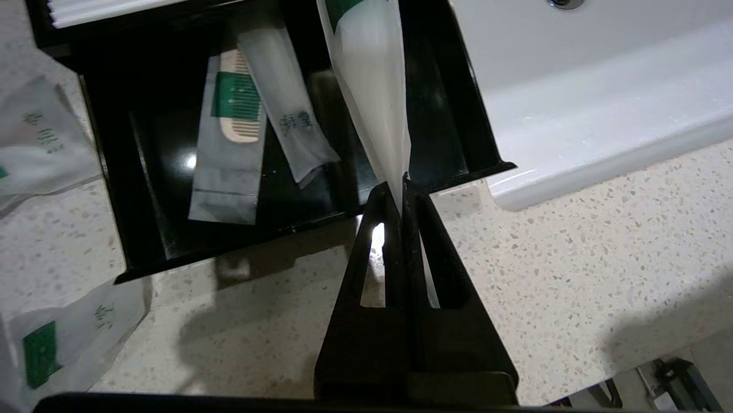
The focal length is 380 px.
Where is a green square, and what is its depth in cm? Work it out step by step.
Position in the image: (40, 355)
Opposite edges: (37, 328), (44, 382)
Span in pixels = sqrt((44 - 37)**2 + (382 - 328)**2) = 54 px
True span ~ 2.8 cm
Distance from the camera = focal length * true span / span in pixels = 380 * 2.8 / 54 = 19.7 cm
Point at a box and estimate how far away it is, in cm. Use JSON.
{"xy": [144, 229], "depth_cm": 20.5}
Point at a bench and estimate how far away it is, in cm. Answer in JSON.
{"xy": [572, 241], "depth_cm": 26.1}
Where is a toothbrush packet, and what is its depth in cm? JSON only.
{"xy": [369, 81], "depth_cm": 14.3}
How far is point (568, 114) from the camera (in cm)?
40.4
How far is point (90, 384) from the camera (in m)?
0.215
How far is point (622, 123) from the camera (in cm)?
40.3
